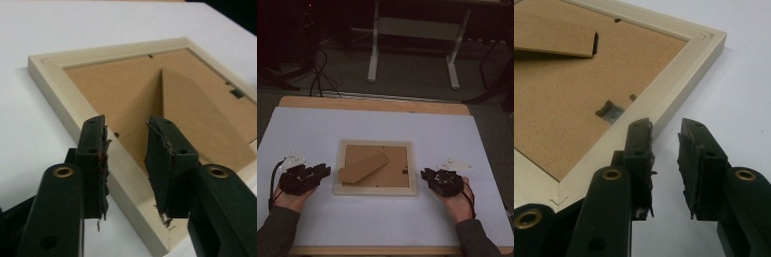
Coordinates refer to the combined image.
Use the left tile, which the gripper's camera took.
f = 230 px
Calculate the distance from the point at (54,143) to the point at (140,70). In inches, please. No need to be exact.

Roughly 5 in.

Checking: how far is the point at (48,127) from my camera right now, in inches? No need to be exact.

Approximately 8 in.

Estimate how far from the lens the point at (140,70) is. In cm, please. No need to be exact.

Approximately 27 cm.

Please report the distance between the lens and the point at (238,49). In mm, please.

454 mm.

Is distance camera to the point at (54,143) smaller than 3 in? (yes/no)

No

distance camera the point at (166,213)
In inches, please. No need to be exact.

I'd say 3 in.

